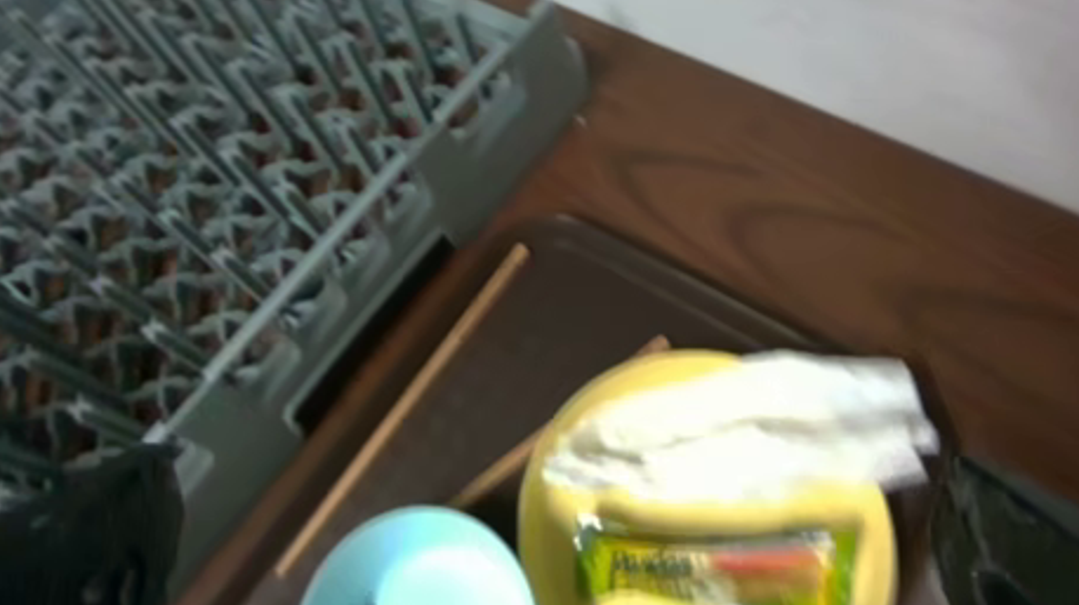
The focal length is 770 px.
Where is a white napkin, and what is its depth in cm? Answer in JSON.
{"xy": [792, 420], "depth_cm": 39.0}
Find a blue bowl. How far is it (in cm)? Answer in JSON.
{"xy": [420, 596], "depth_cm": 40.4}
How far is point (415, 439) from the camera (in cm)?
45.1
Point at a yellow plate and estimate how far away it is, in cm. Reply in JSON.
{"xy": [550, 507], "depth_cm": 41.1}
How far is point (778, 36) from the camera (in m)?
0.489
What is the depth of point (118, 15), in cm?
65.1
